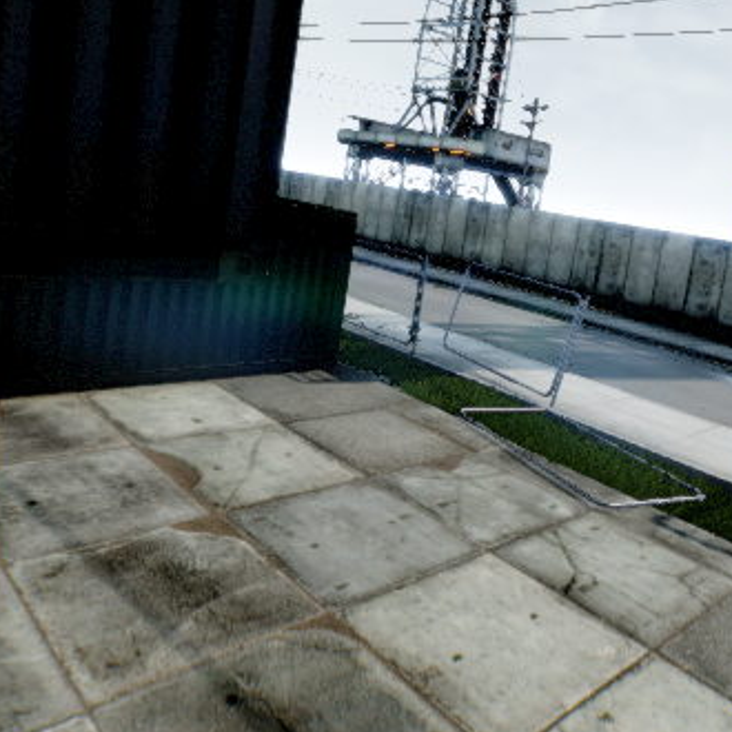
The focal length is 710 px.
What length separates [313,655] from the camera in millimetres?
5914

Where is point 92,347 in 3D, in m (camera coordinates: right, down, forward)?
(-3.90, -0.37, 10.84)

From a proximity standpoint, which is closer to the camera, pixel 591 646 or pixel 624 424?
pixel 591 646

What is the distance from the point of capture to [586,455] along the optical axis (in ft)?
35.8

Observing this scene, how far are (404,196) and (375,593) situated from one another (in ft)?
98.8

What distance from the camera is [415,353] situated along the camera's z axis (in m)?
15.9

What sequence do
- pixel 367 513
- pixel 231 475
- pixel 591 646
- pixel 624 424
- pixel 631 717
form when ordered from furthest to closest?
pixel 624 424
pixel 231 475
pixel 367 513
pixel 591 646
pixel 631 717

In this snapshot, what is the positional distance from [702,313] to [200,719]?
905 inches

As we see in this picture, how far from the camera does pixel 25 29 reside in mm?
2855

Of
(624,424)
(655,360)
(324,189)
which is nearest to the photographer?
(624,424)

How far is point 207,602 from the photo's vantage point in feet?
21.1

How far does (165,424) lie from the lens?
10084 mm

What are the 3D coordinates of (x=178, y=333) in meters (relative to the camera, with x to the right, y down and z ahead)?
(-2.90, -0.59, 11.64)

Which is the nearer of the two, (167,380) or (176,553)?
(176,553)

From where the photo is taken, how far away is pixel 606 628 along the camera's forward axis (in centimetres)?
663

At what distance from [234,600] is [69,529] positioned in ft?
6.24

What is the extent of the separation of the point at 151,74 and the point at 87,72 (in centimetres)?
28

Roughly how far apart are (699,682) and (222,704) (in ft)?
12.4

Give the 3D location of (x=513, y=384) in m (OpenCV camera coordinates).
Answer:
(3.04, 0.32, 14.36)

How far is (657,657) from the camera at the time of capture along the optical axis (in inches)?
248

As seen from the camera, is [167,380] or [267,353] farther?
[267,353]

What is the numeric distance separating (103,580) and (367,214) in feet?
106

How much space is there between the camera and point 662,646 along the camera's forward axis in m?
6.45
